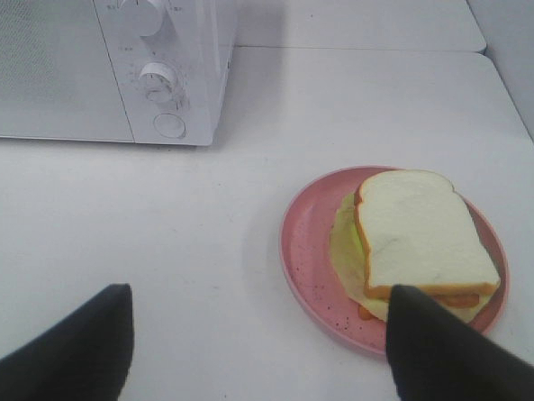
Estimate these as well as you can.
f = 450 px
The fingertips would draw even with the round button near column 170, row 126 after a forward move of 16.1in.
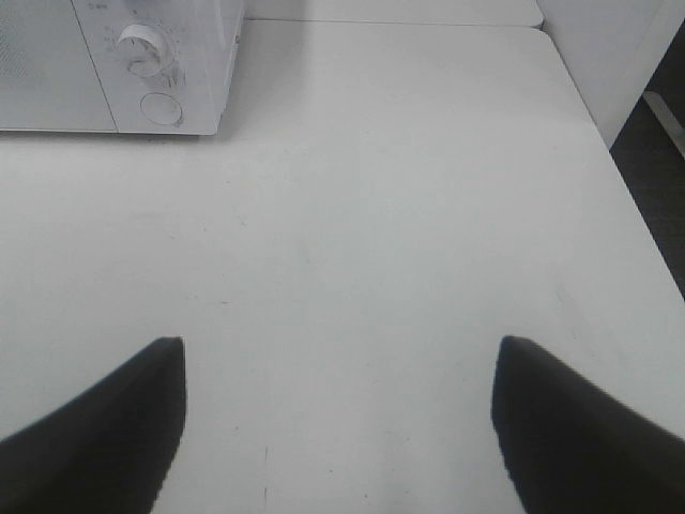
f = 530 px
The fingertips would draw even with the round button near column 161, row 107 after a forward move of 15.6in.
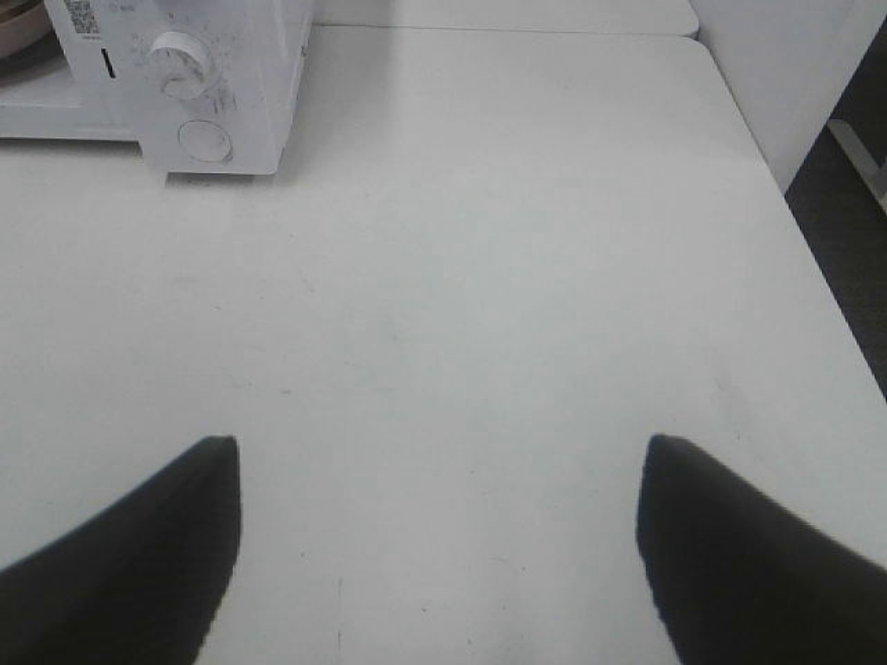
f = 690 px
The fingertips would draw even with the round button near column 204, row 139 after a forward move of 15.6in.
